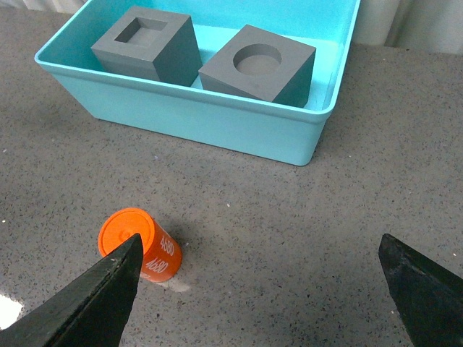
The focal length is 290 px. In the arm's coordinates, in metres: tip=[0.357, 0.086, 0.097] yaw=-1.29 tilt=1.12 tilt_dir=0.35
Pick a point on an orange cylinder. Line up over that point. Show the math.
Orange cylinder: at (161, 249)
Spot straight below the gripper: (266, 317)
Offset right in the picture ≈ -0.080 m
Offset up in the picture ≈ 0.043 m
Picture right, in the arm's axes = (cos(yaw), sin(yaw)) = (cos(-1.29), sin(-1.29)) = (0.277, -0.961)
Picture up, in the arm's axes = (-sin(yaw), cos(yaw)) = (0.961, 0.277)
Move = offset right × picture right + offset up × picture up = -0.080 × (0.277, -0.961) + 0.043 × (0.961, 0.277) = (0.019, 0.089) m
Goal = tip + move = (0.357, 0.086) + (0.019, 0.089) = (0.376, 0.175) m
Distance to move = √(0.019² + 0.089²) = 0.091 m
Already lined up (within 0.02 m)? 0.091 ≥ 0.02, so no
